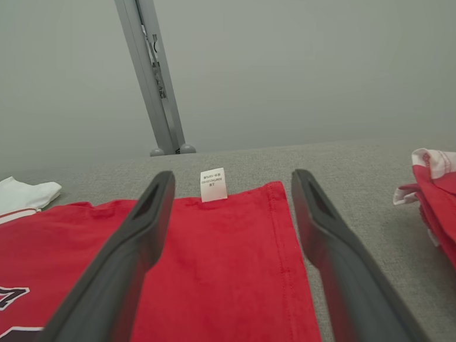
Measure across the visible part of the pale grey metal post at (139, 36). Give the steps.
True span ≈ 7.8 cm
Edges: (126, 40), (160, 31)
Span in pixels = sqrt((160 - 126)^2 + (40 - 31)^2) = 35 px
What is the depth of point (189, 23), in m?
0.606
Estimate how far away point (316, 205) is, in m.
0.088
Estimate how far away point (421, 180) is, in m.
0.205
